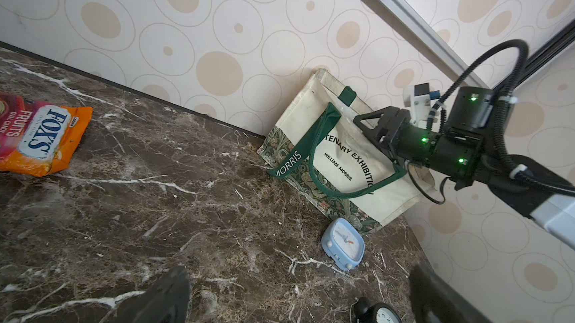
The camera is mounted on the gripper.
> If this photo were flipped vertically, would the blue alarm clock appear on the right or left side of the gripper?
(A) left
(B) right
B
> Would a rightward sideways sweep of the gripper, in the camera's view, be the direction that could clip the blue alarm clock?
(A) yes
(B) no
A
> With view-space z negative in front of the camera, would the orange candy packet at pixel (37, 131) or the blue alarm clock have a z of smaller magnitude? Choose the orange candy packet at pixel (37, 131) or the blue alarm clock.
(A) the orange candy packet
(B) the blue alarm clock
A
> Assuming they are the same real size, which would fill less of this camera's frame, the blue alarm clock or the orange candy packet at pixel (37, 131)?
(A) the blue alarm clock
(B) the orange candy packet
A
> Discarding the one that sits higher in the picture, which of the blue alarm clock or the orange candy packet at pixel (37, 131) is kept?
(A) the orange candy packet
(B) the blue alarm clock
B
